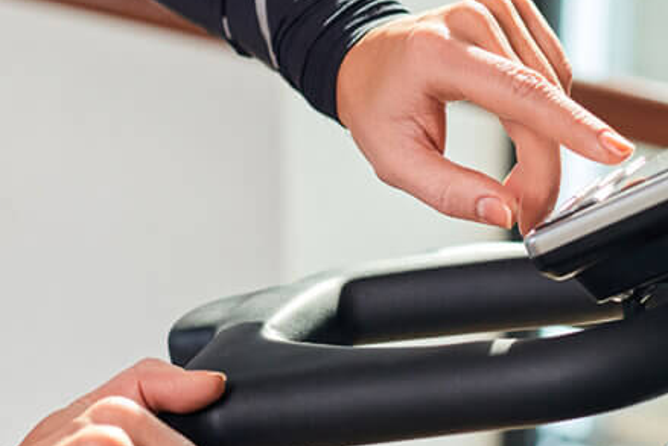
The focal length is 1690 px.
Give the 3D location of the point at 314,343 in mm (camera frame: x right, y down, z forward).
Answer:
(-9, 54, 766)

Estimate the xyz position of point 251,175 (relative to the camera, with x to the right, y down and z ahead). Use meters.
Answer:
(-0.09, -0.05, 1.76)

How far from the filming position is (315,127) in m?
1.74

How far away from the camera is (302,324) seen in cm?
76

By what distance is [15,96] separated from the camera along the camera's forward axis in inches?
76.6

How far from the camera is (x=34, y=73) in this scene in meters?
1.92

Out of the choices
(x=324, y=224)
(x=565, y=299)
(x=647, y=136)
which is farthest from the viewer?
(x=324, y=224)

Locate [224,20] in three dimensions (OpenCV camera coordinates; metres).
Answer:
(-0.06, -0.12, 0.96)

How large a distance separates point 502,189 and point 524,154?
2cm

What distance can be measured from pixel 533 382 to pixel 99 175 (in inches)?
51.4

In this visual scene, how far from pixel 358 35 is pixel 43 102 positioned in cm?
111

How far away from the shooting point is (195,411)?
27.0 inches

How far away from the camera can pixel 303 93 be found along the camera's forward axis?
916mm

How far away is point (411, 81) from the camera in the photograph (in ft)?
2.68

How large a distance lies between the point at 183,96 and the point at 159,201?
0.13 meters

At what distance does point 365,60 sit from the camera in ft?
2.77

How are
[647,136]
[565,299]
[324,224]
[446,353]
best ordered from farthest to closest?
[324,224] > [647,136] > [565,299] > [446,353]

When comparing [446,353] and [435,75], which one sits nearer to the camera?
[446,353]

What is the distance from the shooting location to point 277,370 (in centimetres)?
69

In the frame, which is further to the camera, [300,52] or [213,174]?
[213,174]

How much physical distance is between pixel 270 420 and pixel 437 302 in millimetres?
142

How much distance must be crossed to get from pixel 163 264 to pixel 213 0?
3.06 feet

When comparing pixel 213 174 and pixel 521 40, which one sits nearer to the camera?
pixel 521 40
